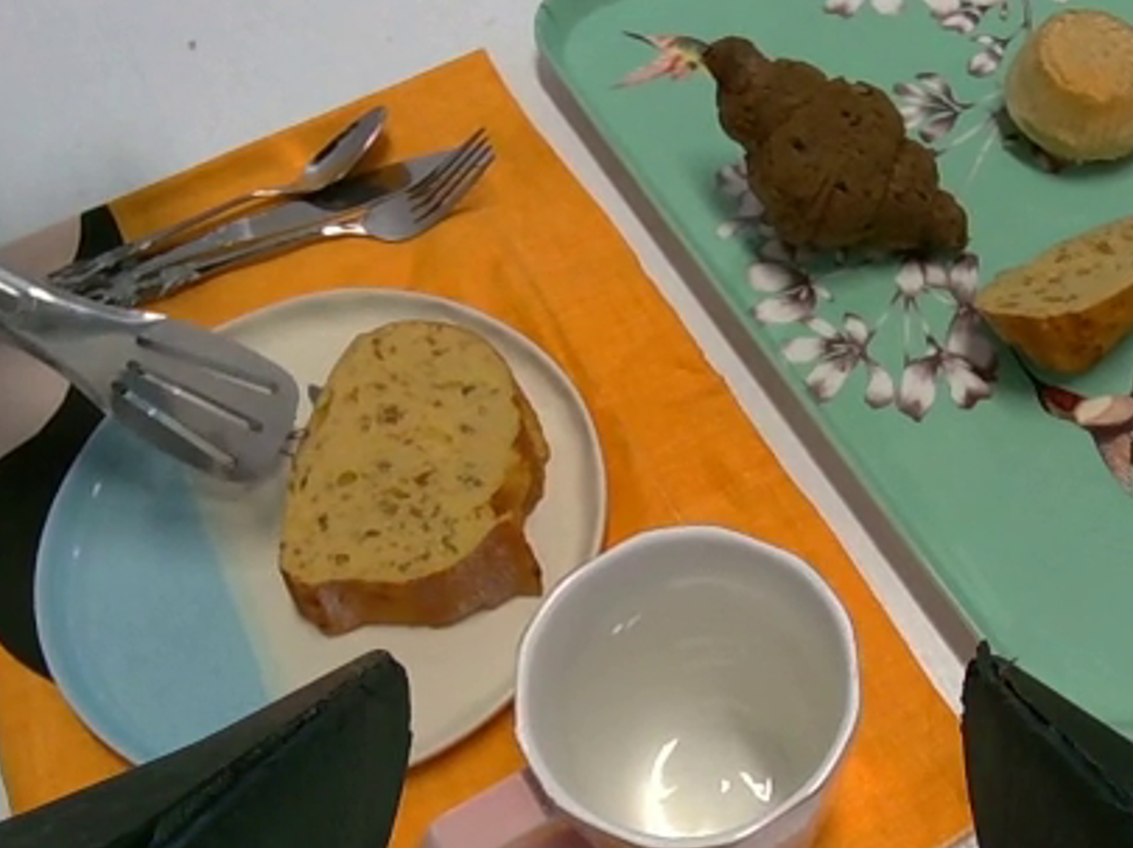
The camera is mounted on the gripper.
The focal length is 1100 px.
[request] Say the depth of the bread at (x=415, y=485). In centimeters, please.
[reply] 38.7
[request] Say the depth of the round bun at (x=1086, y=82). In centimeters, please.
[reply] 45.2
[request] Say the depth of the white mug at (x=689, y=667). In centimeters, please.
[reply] 33.0
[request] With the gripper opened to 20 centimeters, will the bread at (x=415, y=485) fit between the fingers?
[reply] yes
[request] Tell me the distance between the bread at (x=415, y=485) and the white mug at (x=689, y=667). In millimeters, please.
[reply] 129
